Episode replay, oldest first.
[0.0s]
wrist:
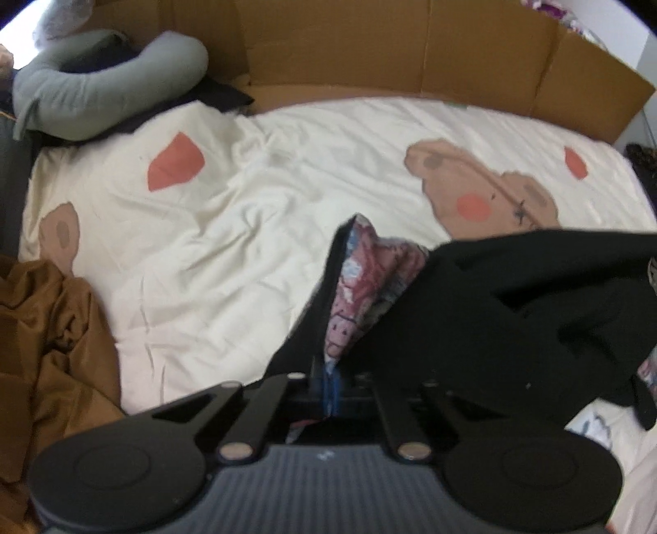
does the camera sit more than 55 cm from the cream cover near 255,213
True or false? false
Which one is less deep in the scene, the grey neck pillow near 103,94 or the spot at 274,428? spot at 274,428
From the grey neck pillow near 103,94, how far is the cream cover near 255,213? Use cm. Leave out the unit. 26.0
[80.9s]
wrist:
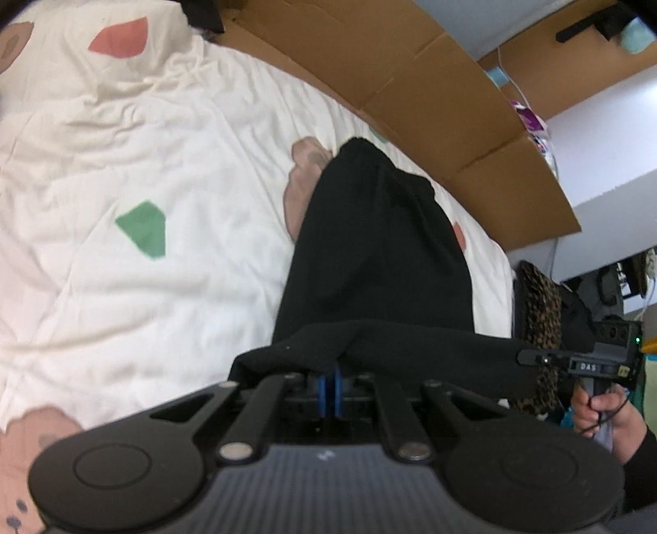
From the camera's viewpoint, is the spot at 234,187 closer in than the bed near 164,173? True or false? false
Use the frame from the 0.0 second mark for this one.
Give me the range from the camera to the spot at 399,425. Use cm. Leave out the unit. 6.7
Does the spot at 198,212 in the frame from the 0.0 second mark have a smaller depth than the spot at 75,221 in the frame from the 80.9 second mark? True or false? false
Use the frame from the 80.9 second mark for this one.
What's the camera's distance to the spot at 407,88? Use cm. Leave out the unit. 40.3
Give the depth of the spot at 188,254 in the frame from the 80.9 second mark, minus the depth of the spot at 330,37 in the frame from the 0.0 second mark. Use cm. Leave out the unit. -14.5
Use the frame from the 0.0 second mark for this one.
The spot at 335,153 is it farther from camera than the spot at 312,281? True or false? true
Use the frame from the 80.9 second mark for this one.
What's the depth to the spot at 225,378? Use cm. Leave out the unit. 21.4
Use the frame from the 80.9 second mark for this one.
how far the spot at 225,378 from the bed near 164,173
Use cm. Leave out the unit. 18.5
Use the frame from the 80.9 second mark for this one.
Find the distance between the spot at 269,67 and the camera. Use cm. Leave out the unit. 32.5
